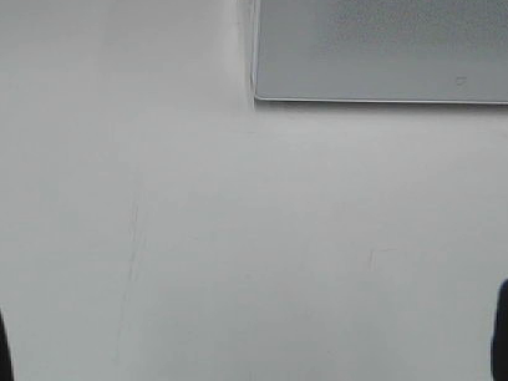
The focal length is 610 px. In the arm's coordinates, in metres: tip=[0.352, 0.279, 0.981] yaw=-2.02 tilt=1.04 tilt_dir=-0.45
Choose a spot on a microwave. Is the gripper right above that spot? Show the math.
Microwave: at (445, 14)
Going straight down, the gripper lands: below the picture
Gap right in the picture ≈ 0.149 m
Gap up in the picture ≈ 0.344 m
Picture right, in the arm's axes = (cos(yaw), sin(yaw)) = (cos(-2.02), sin(-2.02)) = (-0.434, -0.901)
Picture up, in the arm's axes = (-sin(yaw), cos(yaw)) = (0.901, -0.434)
Move = gap right * picture right + gap up * picture up = 0.149 * (-0.434, -0.901) + 0.344 * (0.901, -0.434) = (0.245, -0.284) m
New position = tip + move = (0.352, 0.279) + (0.245, -0.284) = (0.597, -0.005) m
Distance to move = sqrt(0.245^2 + (-0.284)^2) = 0.375 m
Lined up (within 0.02 m)? 0.375 >= 0.02, so no
